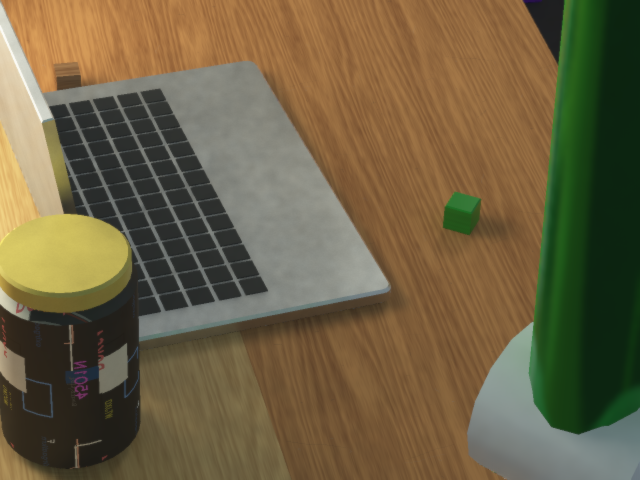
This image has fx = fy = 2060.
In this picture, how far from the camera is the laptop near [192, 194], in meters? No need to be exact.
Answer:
1.5
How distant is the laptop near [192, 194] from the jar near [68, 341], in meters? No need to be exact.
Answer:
0.3
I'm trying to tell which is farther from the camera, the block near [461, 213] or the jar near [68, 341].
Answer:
block
